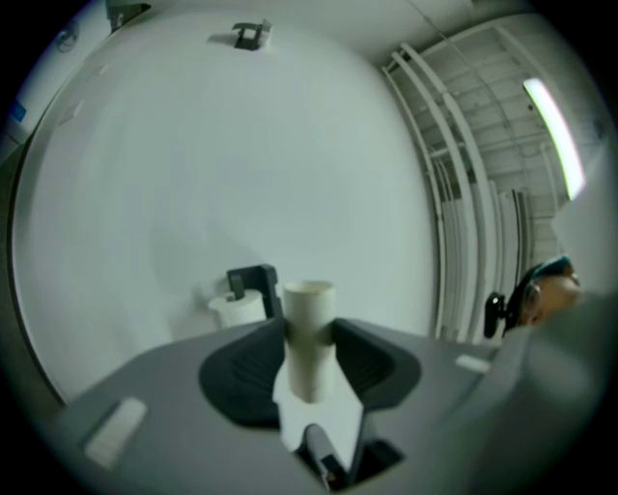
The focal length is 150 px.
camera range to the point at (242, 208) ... 0.353 metres.
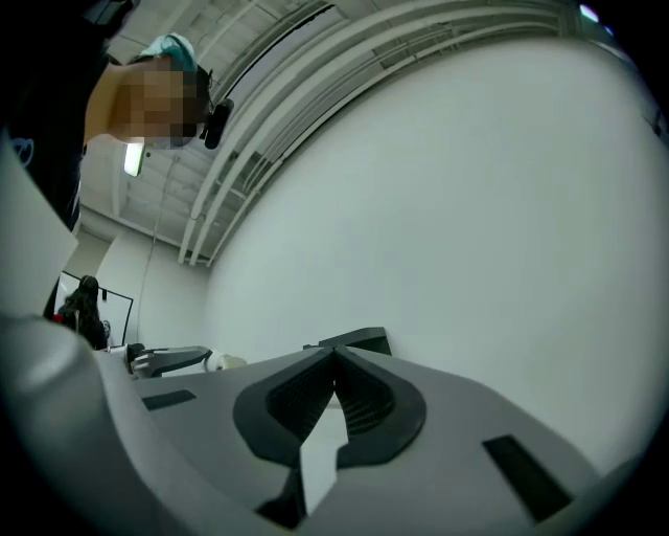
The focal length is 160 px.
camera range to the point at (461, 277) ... 0.272 metres.
